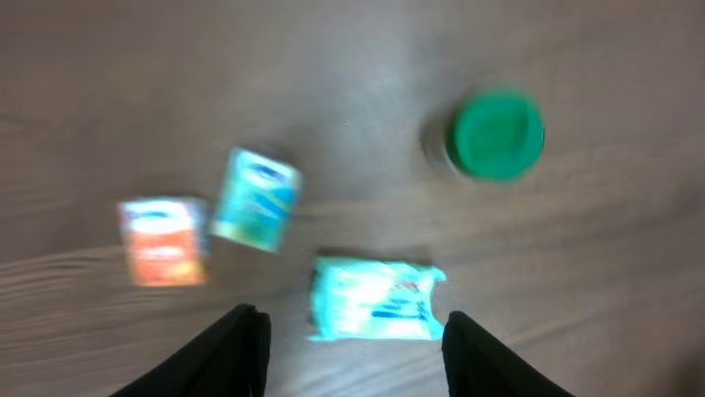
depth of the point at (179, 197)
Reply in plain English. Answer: About 31.9 cm.
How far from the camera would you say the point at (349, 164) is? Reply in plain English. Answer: The camera is 32.7 cm from the point at (349, 164).
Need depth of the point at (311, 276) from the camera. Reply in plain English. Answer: The camera is 33.8 cm from the point at (311, 276).
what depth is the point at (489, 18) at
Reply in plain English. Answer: The point at (489, 18) sits about 32.0 cm away.
